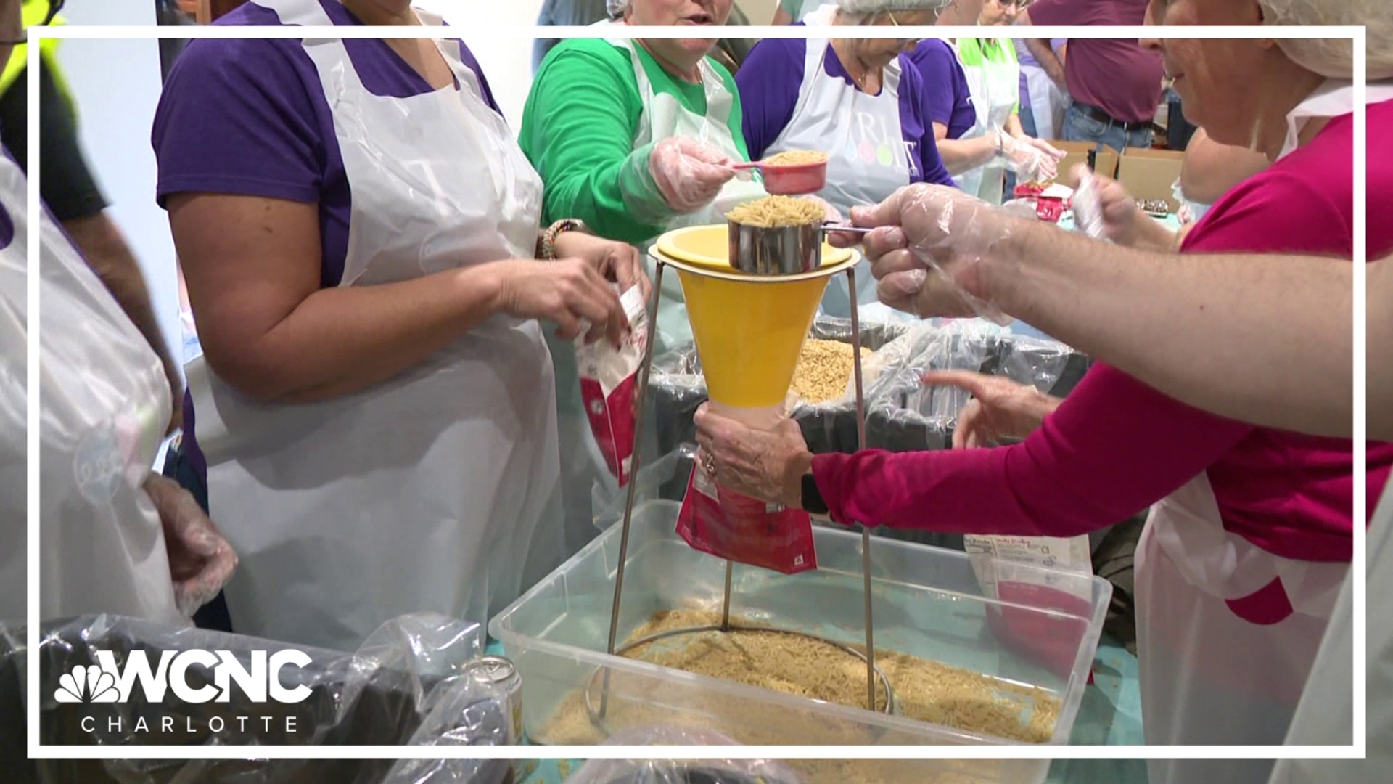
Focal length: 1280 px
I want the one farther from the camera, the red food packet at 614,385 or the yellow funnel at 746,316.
The red food packet.
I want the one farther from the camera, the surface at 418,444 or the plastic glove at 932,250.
The surface at 418,444.
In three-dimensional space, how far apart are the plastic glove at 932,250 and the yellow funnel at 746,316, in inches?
9.0 inches.
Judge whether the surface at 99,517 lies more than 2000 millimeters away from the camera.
No.
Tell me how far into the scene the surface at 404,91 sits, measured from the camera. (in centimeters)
146.8 centimeters.
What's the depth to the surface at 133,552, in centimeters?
129.9 centimeters.
